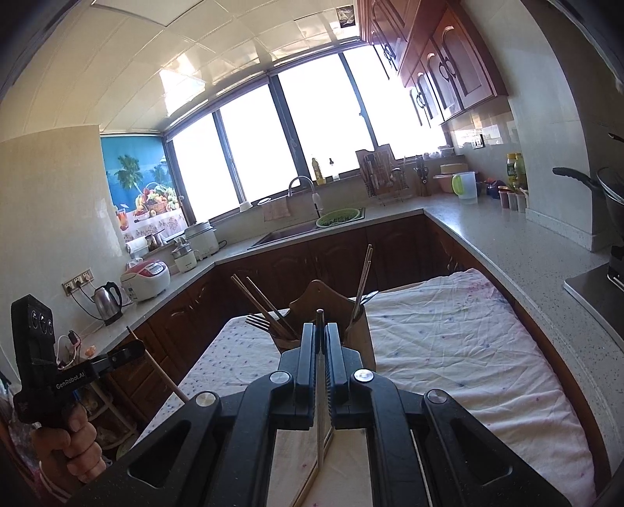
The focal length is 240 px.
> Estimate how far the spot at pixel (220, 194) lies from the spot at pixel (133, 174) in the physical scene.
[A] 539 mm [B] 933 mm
B
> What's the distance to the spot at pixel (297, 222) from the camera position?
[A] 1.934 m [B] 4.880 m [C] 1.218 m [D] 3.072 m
A
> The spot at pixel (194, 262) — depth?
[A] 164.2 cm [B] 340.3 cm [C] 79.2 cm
A
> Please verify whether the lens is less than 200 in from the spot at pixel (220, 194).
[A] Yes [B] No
A
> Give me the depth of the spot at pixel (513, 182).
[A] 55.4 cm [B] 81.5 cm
B
